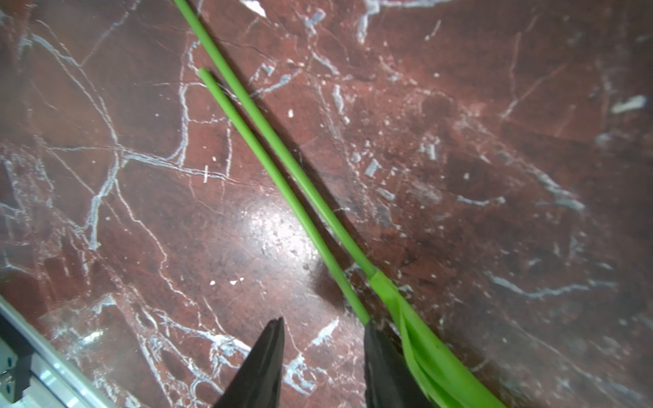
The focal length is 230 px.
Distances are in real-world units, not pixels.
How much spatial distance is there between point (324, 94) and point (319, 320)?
104 mm

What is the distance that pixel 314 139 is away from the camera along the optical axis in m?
0.11

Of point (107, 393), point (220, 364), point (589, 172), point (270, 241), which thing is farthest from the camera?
point (107, 393)

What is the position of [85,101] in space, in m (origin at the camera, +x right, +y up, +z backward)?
(-0.151, 0.060, -0.147)

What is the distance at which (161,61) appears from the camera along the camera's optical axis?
125mm

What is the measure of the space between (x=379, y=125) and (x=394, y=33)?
32 millimetres

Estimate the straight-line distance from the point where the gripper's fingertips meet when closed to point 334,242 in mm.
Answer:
36

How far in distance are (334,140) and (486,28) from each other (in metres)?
0.07

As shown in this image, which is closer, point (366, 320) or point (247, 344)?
point (366, 320)

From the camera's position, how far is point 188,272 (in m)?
0.14

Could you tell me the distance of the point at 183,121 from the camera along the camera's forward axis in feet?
0.41

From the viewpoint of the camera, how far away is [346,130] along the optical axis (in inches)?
3.96

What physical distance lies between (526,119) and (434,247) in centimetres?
5.4

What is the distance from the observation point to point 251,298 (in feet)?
0.43

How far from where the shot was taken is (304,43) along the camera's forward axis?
10.0cm

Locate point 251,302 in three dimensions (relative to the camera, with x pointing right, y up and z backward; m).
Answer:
(-0.040, -0.054, -0.132)

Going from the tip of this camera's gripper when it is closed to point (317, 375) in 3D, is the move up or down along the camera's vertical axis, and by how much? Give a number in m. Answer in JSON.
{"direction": "down", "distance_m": 0.039}

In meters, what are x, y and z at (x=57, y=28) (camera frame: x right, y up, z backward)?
(-0.166, 0.101, -0.144)

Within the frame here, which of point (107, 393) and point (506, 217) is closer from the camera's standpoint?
point (506, 217)

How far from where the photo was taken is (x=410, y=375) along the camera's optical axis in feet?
0.22

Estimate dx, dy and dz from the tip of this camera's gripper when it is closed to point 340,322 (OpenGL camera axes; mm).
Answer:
(9, -7, -21)

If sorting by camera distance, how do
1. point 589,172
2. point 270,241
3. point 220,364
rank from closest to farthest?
point 589,172
point 270,241
point 220,364

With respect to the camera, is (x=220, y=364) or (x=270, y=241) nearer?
(x=270, y=241)

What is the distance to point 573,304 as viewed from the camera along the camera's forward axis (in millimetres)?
86

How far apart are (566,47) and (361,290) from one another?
4.42 inches

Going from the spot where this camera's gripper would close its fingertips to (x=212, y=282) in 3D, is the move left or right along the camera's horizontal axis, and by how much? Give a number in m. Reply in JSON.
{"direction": "left", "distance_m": 0.066}

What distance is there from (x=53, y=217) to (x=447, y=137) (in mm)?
275
